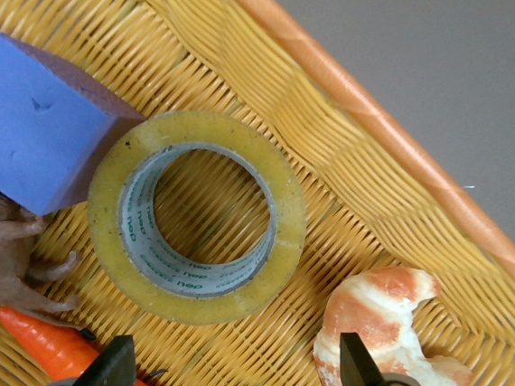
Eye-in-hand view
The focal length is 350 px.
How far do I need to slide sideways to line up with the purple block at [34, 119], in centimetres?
Something like 9 cm left.
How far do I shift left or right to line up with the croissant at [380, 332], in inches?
It's 3 in right.
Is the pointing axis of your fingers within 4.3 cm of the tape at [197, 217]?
No
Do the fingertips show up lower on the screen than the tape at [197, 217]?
Yes.
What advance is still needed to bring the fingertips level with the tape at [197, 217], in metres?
Something like 0.07 m.
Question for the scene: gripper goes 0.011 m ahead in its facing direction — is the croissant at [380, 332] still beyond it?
Yes
